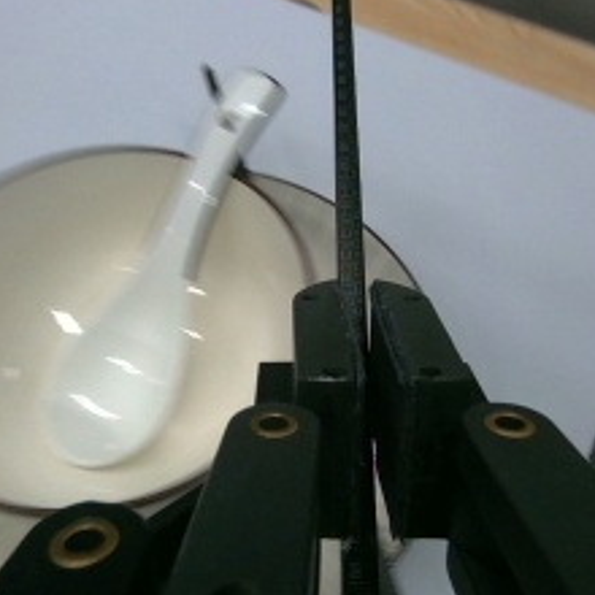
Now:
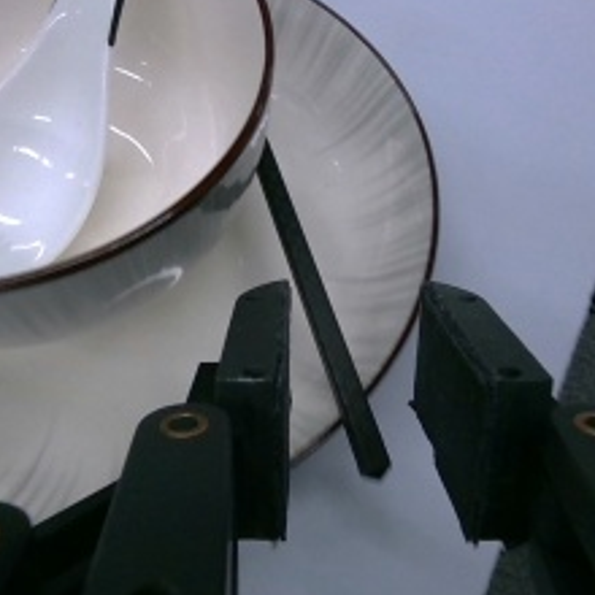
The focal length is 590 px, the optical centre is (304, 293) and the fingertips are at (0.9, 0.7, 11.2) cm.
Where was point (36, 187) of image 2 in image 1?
[131, 384]
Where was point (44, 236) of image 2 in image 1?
[140, 427]
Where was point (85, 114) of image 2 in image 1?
[167, 325]
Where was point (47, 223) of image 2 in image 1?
[142, 416]
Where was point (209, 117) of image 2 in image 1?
[264, 320]
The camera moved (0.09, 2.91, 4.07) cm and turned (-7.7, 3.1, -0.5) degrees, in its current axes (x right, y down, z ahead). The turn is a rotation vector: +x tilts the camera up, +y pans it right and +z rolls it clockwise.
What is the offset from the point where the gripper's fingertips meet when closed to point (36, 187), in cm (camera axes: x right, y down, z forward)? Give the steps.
Match in image 1: (131, 384)
Lens distortion: small
With the camera's turn undone = (131, 384) rotated by (7.7, -3.1, 0.5) degrees = (97, 303)
Parallax in y = 303 - 187 = 116 px
Pixels from centre = 303 - 293 = 10 px
Depth = (focal length * move down - pixels from centre * move ahead) / parallax = (590 * 2.91 - 10 * 4.07) / 116 = (1716.9 - 40.7) / 116 = 1676.2 / 116 = 14.5 cm
Right of the camera = (x - centre x) * depth / focal length = (36 - 304) * 14.5 / 590 = -6.6 cm
Down from the camera = (y - centre y) * depth / focal length = (187 - 293) * 14.5 / 590 = -2.6 cm
Offset = (right, down, depth) - fingertips = (-6.6, -2.6, 14.5) - (0.9, 0.7, 11.2) = (-7.5, -3.3, 3.3) cm
Would closing now pinch that exact spot? no
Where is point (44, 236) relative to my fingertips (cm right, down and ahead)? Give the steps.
Match in image 1: (140, 427)
Lens distortion: small
With the camera's turn undone = (140, 427) rotated by (7.7, -3.1, 0.5) degrees = (108, 346)
Parallax in y = 346 - 236 = 110 px
Pixels from centre = 346 - 293 = 53 px
Depth = (focal length * move down - pixels from centre * move ahead) / parallax = (590 * 2.91 - 53 * 4.07) / 110 = (1716.9 - 215.71) / 110 = 1501.19 / 110 = 13.6 cm
Right of the camera = (x - centre x) * depth / focal length = (44 - 304) * 13.6 / 590 = -6.0 cm
Down from the camera = (y - centre y) * depth / focal length = (236 - 293) * 13.6 / 590 = -1.3 cm
Offset = (right, down, depth) - fingertips = (-6.0, -1.3, 13.6) - (0.9, 0.7, 11.2) = (-6.9, -2.0, 2.4) cm
Would closing now pinch that exact spot? no
